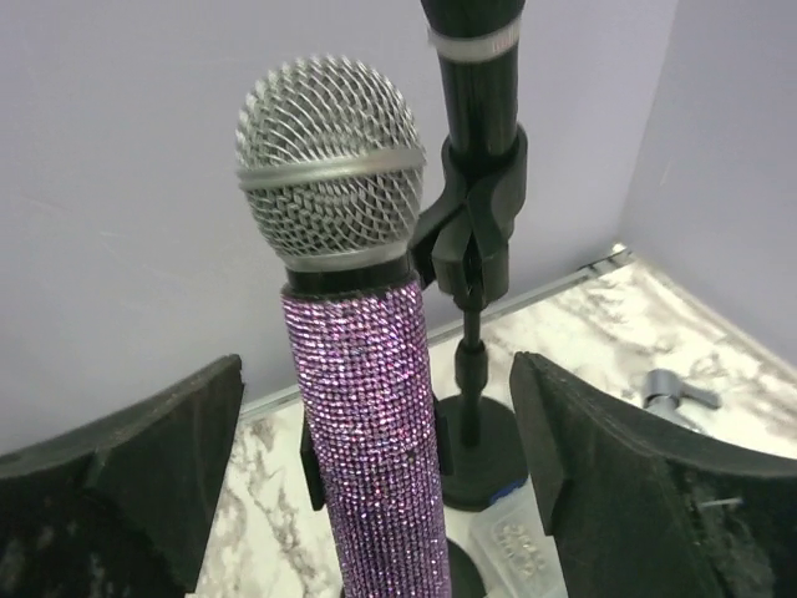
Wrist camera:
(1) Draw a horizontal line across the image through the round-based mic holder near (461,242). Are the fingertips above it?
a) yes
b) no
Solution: b
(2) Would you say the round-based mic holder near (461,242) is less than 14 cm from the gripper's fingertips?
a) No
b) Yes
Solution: b
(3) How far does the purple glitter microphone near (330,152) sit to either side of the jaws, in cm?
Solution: left: 1.1 cm
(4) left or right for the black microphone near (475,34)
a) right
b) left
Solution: a
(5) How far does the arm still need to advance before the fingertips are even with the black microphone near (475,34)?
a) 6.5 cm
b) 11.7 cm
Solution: b
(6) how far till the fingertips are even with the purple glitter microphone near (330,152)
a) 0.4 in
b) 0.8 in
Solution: b
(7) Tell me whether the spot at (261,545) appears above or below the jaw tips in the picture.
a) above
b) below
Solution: b
